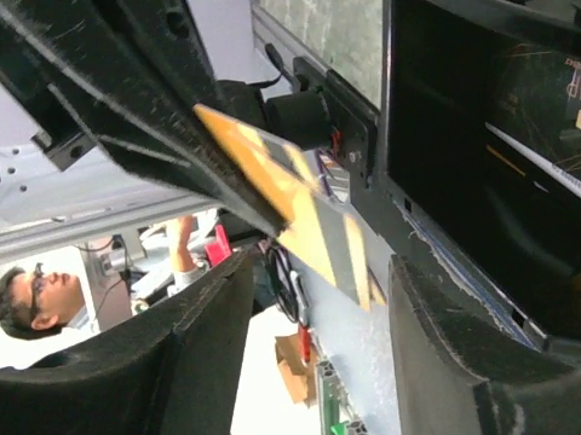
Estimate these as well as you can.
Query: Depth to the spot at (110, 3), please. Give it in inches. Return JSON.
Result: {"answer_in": 6.5}
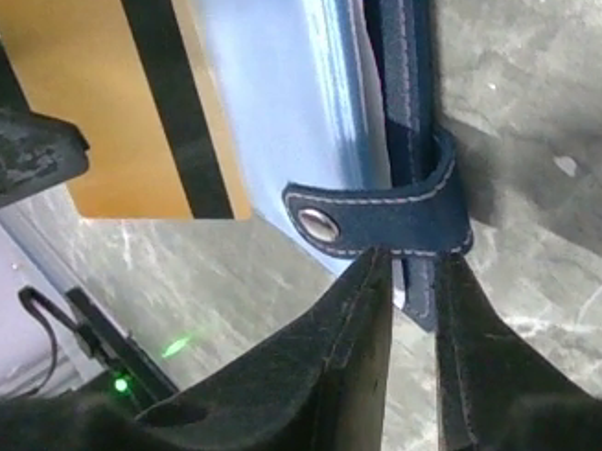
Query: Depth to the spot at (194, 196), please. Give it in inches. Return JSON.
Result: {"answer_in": 9.4}
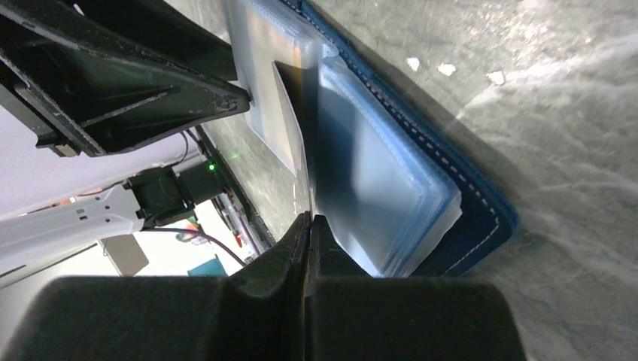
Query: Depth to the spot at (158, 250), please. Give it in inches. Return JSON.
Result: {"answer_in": 126.2}
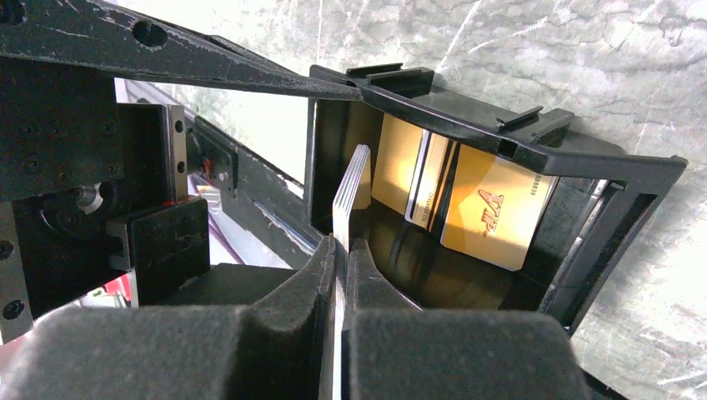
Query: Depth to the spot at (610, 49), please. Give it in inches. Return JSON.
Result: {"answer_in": 6.9}
